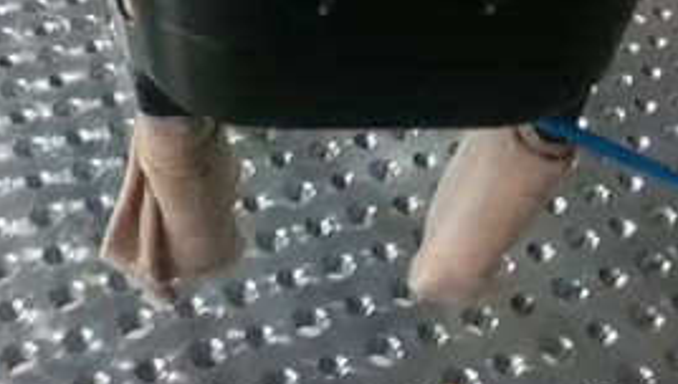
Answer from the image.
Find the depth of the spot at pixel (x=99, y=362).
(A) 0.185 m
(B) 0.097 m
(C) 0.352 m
A
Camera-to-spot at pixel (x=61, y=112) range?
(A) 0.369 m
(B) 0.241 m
B
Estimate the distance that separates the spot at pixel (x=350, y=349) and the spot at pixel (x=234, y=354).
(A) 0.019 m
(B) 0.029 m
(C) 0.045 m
B
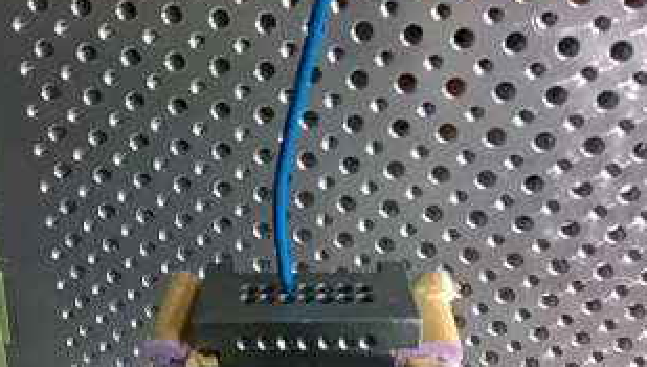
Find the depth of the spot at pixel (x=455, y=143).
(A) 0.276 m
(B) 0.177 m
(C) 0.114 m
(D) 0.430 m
A
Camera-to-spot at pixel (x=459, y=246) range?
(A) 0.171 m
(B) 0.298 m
B
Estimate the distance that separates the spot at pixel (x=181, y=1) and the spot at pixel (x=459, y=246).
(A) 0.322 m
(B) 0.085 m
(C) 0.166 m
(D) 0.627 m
C
